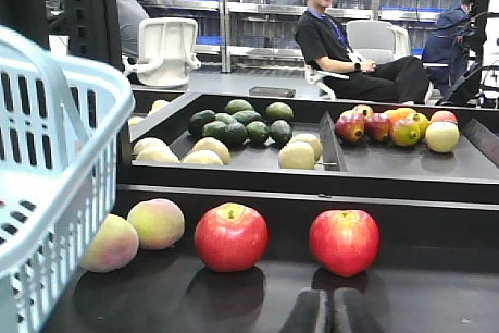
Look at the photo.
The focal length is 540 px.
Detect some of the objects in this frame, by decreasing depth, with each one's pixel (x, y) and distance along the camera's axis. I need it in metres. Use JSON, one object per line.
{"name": "red apple", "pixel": [440, 115], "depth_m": 1.501}
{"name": "red apple", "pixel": [377, 125], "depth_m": 1.419}
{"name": "red apple", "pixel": [350, 127], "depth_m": 1.382}
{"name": "peach", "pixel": [159, 223], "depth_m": 0.768}
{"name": "red apple", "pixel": [346, 243], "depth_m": 0.708}
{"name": "red apple", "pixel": [229, 236], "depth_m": 0.701}
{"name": "peach", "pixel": [114, 245], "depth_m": 0.701}

